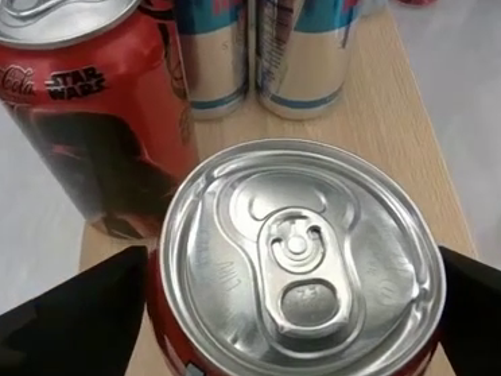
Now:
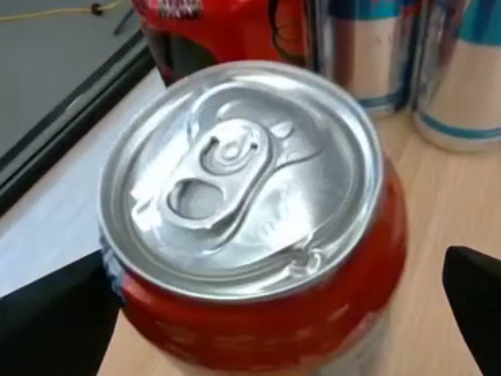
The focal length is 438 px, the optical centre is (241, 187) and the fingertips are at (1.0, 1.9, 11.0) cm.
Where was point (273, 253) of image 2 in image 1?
[403, 309]
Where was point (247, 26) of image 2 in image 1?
[149, 81]
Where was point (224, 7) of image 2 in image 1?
[129, 71]
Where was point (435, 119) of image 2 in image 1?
[285, 98]
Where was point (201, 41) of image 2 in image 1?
[108, 111]
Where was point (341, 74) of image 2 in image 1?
[193, 83]
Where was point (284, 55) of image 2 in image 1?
[180, 94]
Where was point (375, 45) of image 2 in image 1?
[222, 50]
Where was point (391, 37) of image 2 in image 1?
[234, 39]
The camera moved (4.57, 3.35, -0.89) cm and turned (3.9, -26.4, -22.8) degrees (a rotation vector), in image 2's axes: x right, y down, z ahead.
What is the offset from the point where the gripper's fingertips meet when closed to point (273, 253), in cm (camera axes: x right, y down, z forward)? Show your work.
Same point in image 1: (403, 309)
Lens distortion: small
With the camera's turn undone = (403, 309) rotated by (-3.9, 26.4, 22.8) degrees = (606, 509)
Disparity in x = 606 - 273 = 333 px
Pixels from centre = 606 - 241 = 365 px
Depth = (focal length * move right - pixels from centre * move ahead) / disparity = (438 * 4.57 - 365 * (-0.89)) / 333 = (2001.66 - (-324.85)) / 333 = 2326.51 / 333 = 7.0 cm
Right of the camera = (x - centre x) * depth / focal length = (273 - 241) * 7.0 / 438 = 0.5 cm
Down from the camera = (y - centre y) * depth / focal length = (253 - 187) * 7.0 / 438 = 1.1 cm
From the fingertips = (right, down, depth) - fingertips = (0.5, 1.1, 7.0) - (1.0, 1.9, 11.0) = (-0.5, -0.8, -4.0) cm
Would closing now pinch that exact spot? no
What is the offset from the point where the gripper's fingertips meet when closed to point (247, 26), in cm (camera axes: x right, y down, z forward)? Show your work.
Same point in image 1: (149, 81)
Lens distortion: small
With the camera's turn undone = (149, 81) rotated by (-3.9, 26.4, 22.8) degrees = (393, 122)
Disparity in x = 393 - 247 = 146 px
Pixels from centre = 393 - 241 = 152 px
Depth = (focal length * move right - pixels from centre * move ahead) / disparity = (438 * 4.57 - 152 * (-0.89)) / 146 = (2001.66 - (-135.28)) / 146 = 2136.94 / 146 = 14.6 cm
Right of the camera = (x - centre x) * depth / focal length = (247 - 241) * 14.6 / 438 = 0.2 cm
Down from the camera = (y - centre y) * depth / focal length = (26 - 187) * 14.6 / 438 = -5.4 cm
From the fingertips = (right, down, depth) - fingertips = (0.2, -5.4, 14.6) - (1.0, 1.9, 11.0) = (-0.8, -7.3, 3.6) cm
Would closing now pinch that exact spot? no
